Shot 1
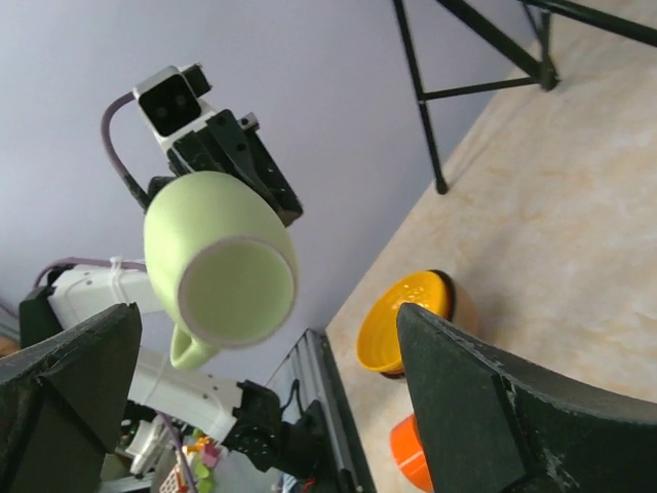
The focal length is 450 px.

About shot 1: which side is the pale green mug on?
Left

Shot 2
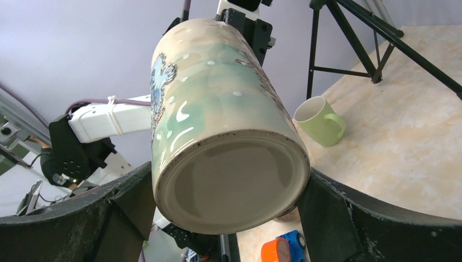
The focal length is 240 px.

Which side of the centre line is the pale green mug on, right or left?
Right

